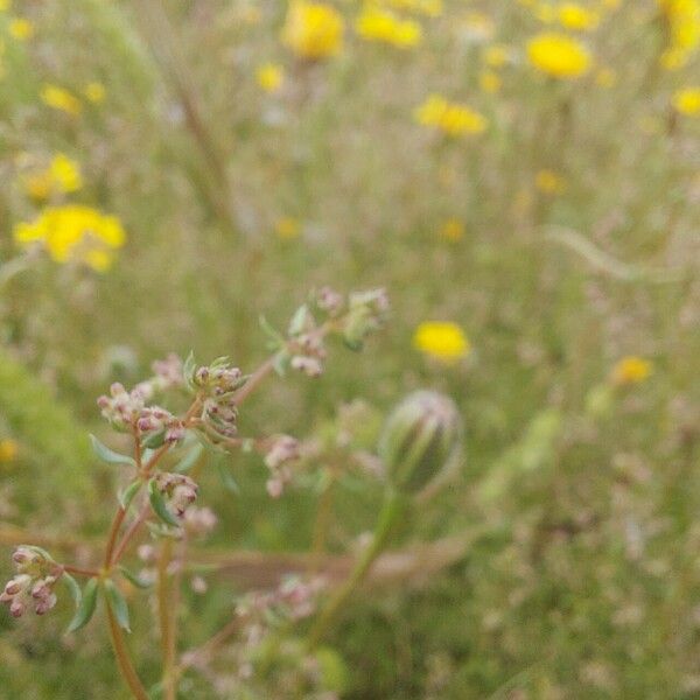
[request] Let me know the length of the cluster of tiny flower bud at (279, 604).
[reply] Around 11mm.
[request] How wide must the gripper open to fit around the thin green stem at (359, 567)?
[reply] Around 2mm.
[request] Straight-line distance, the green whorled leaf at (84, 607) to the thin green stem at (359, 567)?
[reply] Around 69mm.
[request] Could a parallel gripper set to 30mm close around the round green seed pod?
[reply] Yep.
